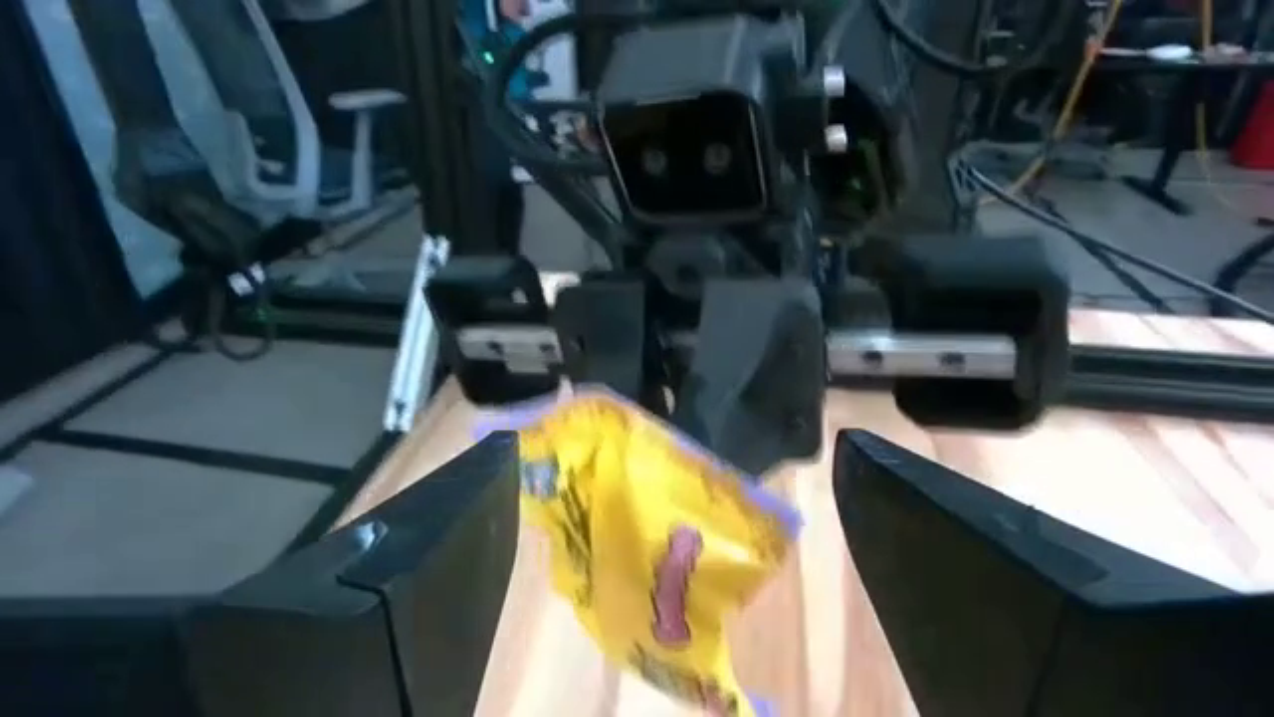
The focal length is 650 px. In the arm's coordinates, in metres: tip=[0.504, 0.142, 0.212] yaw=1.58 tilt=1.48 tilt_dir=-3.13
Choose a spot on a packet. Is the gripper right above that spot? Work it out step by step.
Packet: at (647, 548)
Spot straight below the gripper: (695, 521)
Error right in the image ≈ -0.008 m
Error up in the image ≈ 0.001 m
Image right, in the arm's axes = (cos(yaw), sin(yaw)) = (cos(1.58), sin(1.58)) = (-0.009, 1.000)
Image up, in the arm's axes = (-sin(yaw), cos(yaw)) = (-1.000, -0.009)
Move = error right × image right + error up × image up = -0.008 × (-0.009, 1.000) + 0.001 × (-1.000, -0.009) = (-0.001, -0.008) m
Target = tip + move = (0.504, 0.142) + (-0.001, -0.008) = (0.503, 0.134) m
Length of the move = √((-0.001)² + (-0.008)²) = 0.008 m
Lined up (within 0.02 m)? 0.008 < 0.02, so yes
